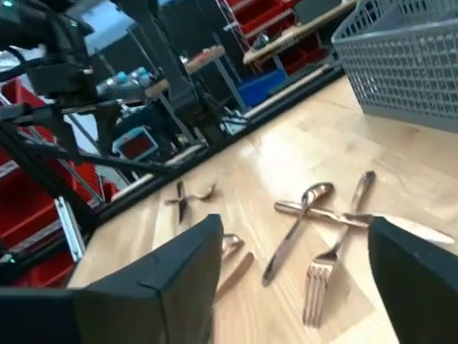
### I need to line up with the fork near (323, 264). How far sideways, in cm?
3.9 centimetres right

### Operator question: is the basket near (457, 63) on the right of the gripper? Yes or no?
yes

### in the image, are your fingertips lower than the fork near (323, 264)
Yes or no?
no

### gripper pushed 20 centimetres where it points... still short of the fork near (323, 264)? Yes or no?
no

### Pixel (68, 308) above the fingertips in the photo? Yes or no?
no

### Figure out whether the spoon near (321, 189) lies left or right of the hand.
right

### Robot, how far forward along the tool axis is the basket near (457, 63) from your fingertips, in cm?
22.1 centimetres

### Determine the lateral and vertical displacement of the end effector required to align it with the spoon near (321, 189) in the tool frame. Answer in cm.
5.5 centimetres right / 9.8 centimetres down

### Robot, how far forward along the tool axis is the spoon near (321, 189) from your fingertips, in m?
0.259 metres

